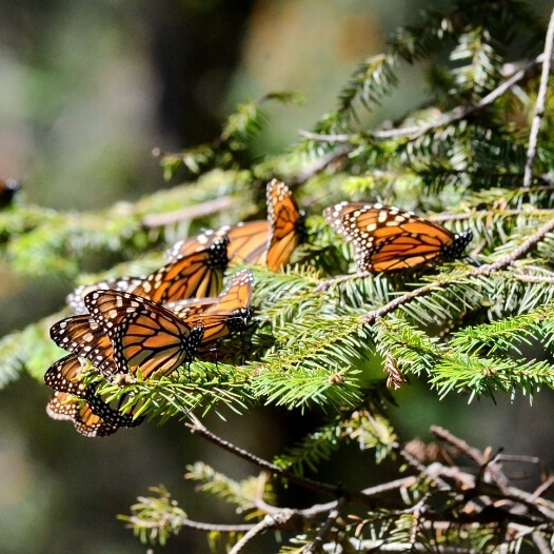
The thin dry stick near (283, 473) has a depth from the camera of 33.6 cm.
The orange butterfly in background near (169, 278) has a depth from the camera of 40.5 cm.
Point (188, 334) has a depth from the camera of 33.3 cm.
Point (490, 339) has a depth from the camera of 30.6 cm.
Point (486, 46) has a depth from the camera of 44.8 cm.
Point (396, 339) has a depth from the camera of 30.7 cm.
